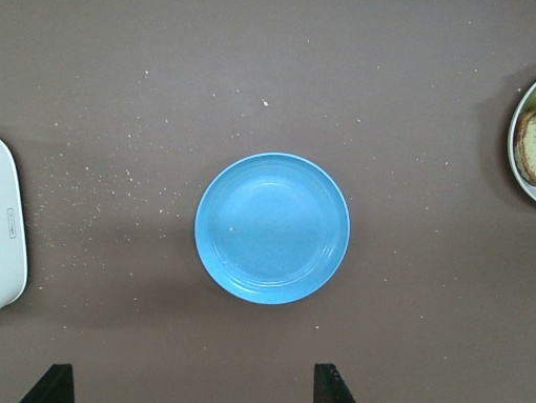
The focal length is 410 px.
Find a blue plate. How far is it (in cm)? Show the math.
Pixel: (272, 224)
Edges: (218, 282), (326, 174)
Size in the image = √((326 - 218)² + (282 - 174)²) = 153 px
True size ≈ 19.7 cm
Depth = focal length · true size / size in the image = 410 · 19.7 / 153 = 52.8 cm
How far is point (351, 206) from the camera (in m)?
0.542
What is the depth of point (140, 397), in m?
0.588
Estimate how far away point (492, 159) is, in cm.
53.1
